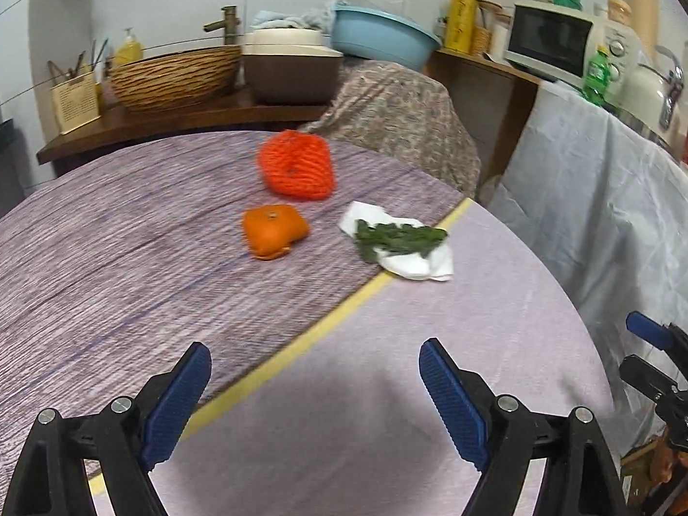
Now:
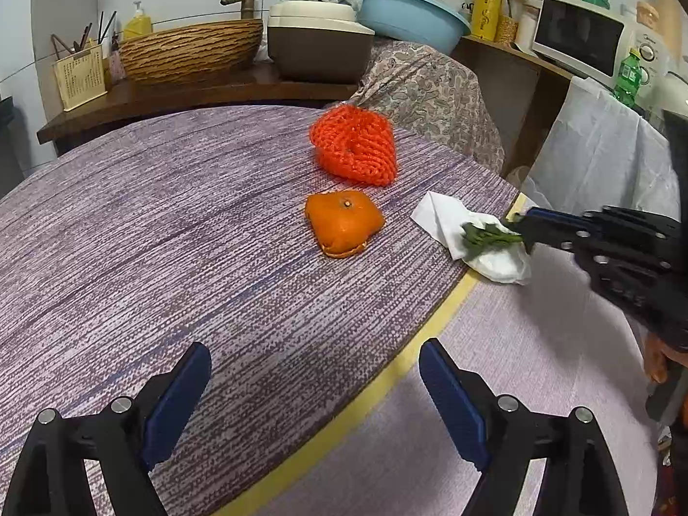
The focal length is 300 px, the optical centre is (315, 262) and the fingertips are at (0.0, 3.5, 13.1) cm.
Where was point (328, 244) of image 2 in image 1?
[255, 249]
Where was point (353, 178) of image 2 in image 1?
[292, 194]
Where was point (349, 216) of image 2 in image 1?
[273, 226]
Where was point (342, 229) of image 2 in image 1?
[266, 236]
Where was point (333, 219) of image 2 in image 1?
[260, 229]
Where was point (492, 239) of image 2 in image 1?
[406, 240]
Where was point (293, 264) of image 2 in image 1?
[228, 265]
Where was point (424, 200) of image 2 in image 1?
[351, 209]
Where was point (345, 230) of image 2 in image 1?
[269, 237]
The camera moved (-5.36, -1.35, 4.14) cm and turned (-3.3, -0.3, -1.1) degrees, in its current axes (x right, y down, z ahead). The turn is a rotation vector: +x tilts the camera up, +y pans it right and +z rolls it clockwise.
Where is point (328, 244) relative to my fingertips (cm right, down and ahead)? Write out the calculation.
Same point in image 1: (255, 249)
Lens distortion: small
Without the rotation = (255, 249) rotated by (3.3, 0.3, 1.1) degrees = (257, 231)
Shift in x = 257 − 328 = -71 px
Pixels from centre = 257 − 315 = -58 px
Depth = (focal length × move right − pixels from centre × move ahead) / shift = (300 × (-5.36) − (-58) × 4.14) / (-71) = (-1608 − (-240.12)) / (-71) = -1367.88 / (-71) = 19.3 cm
Right of the camera = (x − centre x) × depth / focal length = (328 − 315) × 19.3 / 300 = 0.8 cm
Down from the camera = (y − centre y) × depth / focal length = (244 − 262) × 19.3 / 300 = -1.2 cm
From the fingertips = (right, down, depth) − fingertips = (0.8, -1.2, 19.3) − (0.0, 3.5, 13.1) = (0.8, -4.7, 6.2) cm
Between the fingers? no
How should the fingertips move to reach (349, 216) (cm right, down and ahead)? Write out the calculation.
Same point in image 1: (273, 226)
Lens distortion: small
Without the rotation = (273, 226) rotated by (3.3, 0.3, 1.1) degrees = (275, 208)
Shift in x = 275 − 349 = -74 px
Pixels from centre = 275 − 315 = -40 px
Depth = (focal length × move right − pixels from centre × move ahead) / shift = (300 × (-5.36) − (-40) × 4.14) / (-74) = (-1608 − (-165.6)) / (-74) = -1442.4 / (-74) = 19.5 cm
Right of the camera = (x − centre x) × depth / focal length = (349 − 315) × 19.5 / 300 = 2.2 cm
Down from the camera = (y − centre y) × depth / focal length = (216 − 262) × 19.5 / 300 = -3.0 cm
From the fingertips = (right, down, depth) − fingertips = (2.2, -3.0, 19.5) − (0.0, 3.5, 13.1) = (2.2, -6.5, 6.4) cm
Between the fingers? no
